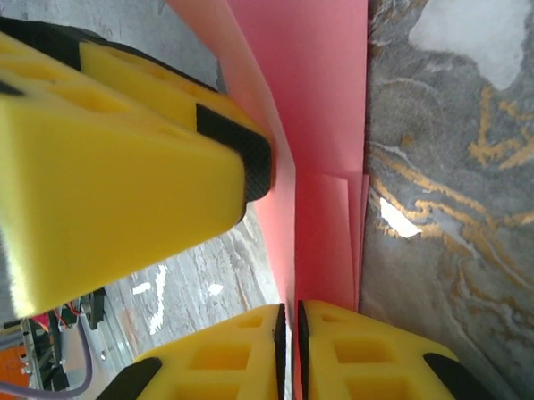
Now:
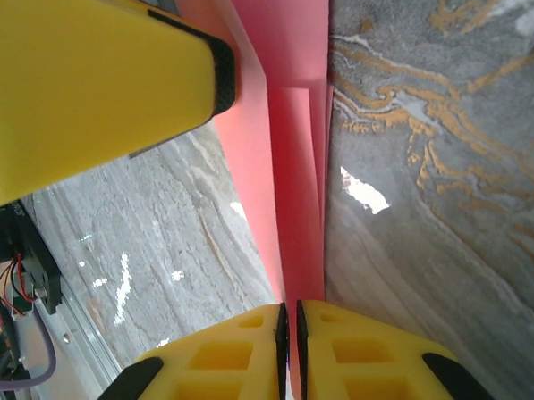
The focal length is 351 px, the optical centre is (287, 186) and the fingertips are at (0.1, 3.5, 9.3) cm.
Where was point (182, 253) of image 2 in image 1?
[217, 305]
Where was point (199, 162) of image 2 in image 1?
[240, 226]
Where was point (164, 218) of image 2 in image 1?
[203, 268]
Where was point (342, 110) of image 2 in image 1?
[378, 212]
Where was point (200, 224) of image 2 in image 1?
[236, 283]
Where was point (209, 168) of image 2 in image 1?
[249, 235]
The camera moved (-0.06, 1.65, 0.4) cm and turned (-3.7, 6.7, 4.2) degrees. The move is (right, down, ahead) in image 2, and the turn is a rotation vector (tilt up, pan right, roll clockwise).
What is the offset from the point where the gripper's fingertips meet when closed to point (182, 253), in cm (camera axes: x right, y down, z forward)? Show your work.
In image 1: (217, 305)
Lens distortion: small
Corrected for the turn = (217, 305) rotated by (3.7, -6.7, -4.2) degrees = (183, 290)
Parallax in y = 290 - 253 = 37 px
Pixels from centre = 290 - 186 = 104 px
Depth = (focal length * move down - pixels from centre * move ahead) / parallax = (351 * 1.65 - 104 * 0.4) / 37 = (579.15 - 41.6) / 37 = 537.55 / 37 = 14.5 cm
Right of the camera = (x - centre x) * depth / focal length = (182 - 287) * 14.5 / 351 = -4.3 cm
Down from the camera = (y - centre y) * depth / focal length = (253 - 186) * 14.5 / 351 = 2.8 cm
From the fingertips = (right, down, depth) - fingertips = (-4.3, 2.8, 14.5) - (0.1, 3.5, 9.3) = (-4.4, -0.7, 5.2) cm
Is that point where the fingertips would close? no
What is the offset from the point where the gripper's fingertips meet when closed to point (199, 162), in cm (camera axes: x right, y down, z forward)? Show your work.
In image 1: (240, 226)
Lens distortion: small
Corrected for the turn = (240, 226) rotated by (3.7, -6.7, -4.2) degrees = (200, 209)
Parallax in y = 209 - 162 = 47 px
Pixels from centre = 209 - 186 = 23 px
Depth = (focal length * move down - pixels from centre * move ahead) / parallax = (351 * 1.65 - 23 * 0.4) / 47 = (579.15 - 9.2) / 47 = 569.95 / 47 = 12.1 cm
Right of the camera = (x - centre x) * depth / focal length = (199 - 287) * 12.1 / 351 = -3.0 cm
Down from the camera = (y - centre y) * depth / focal length = (162 - 186) * 12.1 / 351 = -0.8 cm
From the fingertips = (right, down, depth) - fingertips = (-3.0, -0.8, 12.1) - (0.1, 3.5, 9.3) = (-3.1, -4.3, 2.8) cm
Is that point where the fingertips would close? no
